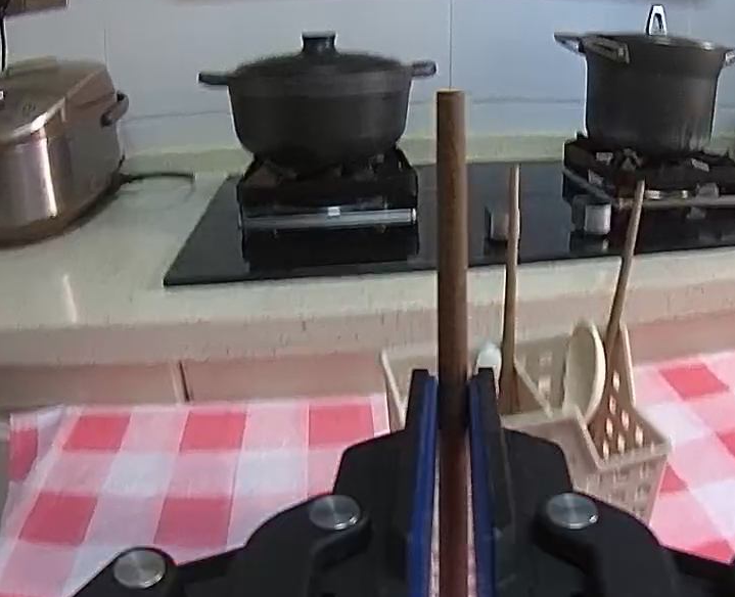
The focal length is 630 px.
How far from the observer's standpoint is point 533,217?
0.729m

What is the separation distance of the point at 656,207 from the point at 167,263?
0.602 m

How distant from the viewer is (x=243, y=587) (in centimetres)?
7.0

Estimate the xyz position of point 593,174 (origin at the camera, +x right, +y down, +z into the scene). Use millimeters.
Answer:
(308, -168, 813)

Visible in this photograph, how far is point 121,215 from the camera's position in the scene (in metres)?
0.840

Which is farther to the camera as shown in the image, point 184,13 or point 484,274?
point 184,13

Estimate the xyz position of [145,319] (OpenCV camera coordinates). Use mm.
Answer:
(-195, 21, 532)

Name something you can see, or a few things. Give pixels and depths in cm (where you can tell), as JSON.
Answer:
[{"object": "upright chopstick", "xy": [454, 279], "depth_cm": 12.4}, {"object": "white basket", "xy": [610, 453]}]

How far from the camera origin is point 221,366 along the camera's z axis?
1.857ft

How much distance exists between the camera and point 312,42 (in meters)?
0.737

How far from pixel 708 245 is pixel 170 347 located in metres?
0.562

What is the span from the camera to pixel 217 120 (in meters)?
1.045

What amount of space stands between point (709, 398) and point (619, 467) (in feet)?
0.934

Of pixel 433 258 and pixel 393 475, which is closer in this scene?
pixel 393 475

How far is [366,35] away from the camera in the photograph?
1003 mm

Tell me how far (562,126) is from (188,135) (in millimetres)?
675

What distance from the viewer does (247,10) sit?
3.191ft

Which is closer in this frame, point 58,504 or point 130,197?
point 58,504
